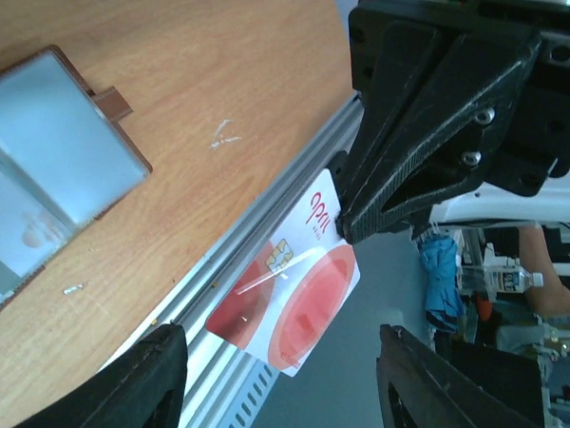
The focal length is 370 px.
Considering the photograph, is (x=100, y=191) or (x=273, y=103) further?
(x=273, y=103)

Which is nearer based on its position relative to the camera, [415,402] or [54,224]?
[415,402]

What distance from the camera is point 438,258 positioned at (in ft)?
2.61

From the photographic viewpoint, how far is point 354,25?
0.514ft

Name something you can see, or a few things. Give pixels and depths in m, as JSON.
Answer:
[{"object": "red credit card", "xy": [292, 301], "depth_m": 0.125}, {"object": "card holder", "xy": [55, 148], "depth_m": 0.226}]

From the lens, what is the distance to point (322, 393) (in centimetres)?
47.2

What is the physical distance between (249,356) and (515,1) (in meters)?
0.35

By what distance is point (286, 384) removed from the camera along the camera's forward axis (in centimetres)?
41.6

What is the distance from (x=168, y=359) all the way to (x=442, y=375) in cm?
5.9

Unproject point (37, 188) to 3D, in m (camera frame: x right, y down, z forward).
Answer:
(-0.152, -0.016, 0.224)

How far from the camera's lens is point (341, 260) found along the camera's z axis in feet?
0.46

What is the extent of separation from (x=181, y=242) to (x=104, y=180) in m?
0.10

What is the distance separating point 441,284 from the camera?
2.614 ft

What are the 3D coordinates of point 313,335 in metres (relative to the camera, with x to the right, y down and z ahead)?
(0.011, 0.048, 0.149)

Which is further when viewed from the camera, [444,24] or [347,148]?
[347,148]

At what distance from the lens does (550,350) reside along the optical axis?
3023mm

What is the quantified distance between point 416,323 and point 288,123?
0.53m

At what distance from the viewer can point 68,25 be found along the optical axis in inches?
10.04
